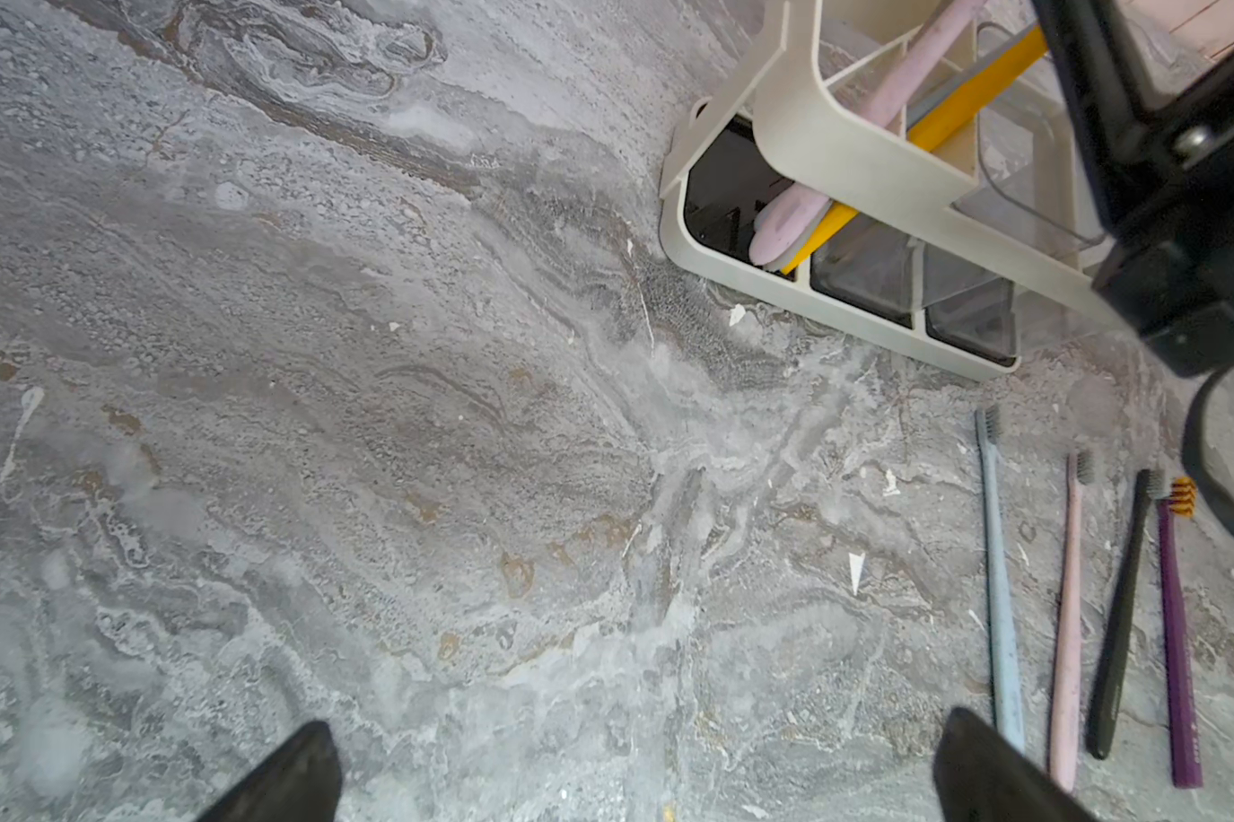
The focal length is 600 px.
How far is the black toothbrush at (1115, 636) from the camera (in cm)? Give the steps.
Actual size ≈ 17.8 cm
Endpoints: (1095, 757), (1145, 469)
Apparent size = √((1145 − 1095)² + (757 − 469)²) = 292 px
Depth = focal length × actual size / apparent size = 600 × 17.8 / 292 = 36.6 cm
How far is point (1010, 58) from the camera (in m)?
0.198
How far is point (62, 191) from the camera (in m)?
0.201
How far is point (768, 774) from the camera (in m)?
0.257
